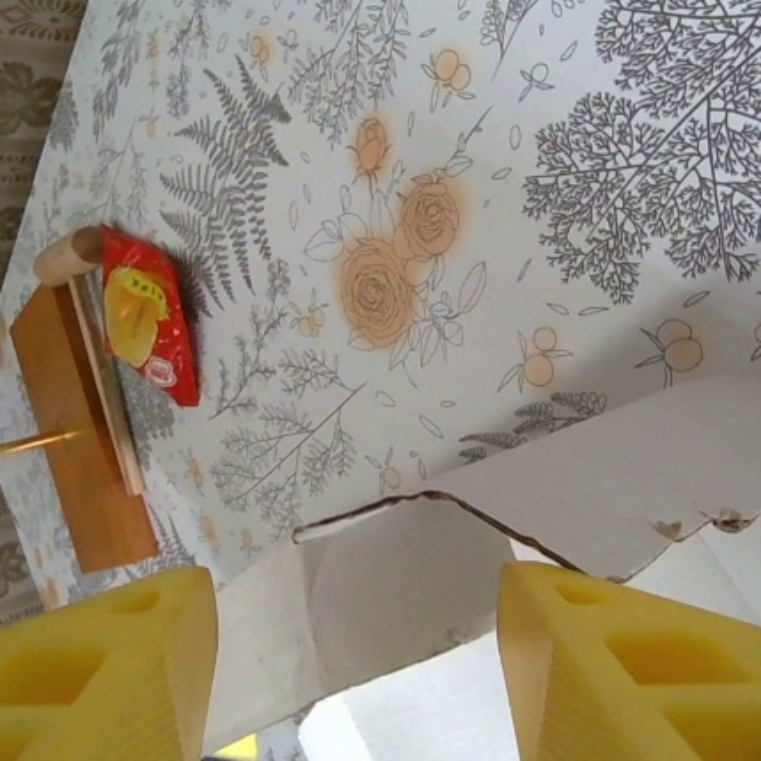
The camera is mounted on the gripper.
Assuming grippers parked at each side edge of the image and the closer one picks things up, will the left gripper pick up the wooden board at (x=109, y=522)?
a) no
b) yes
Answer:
b) yes
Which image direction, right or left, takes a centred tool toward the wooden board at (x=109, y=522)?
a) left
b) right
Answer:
a) left
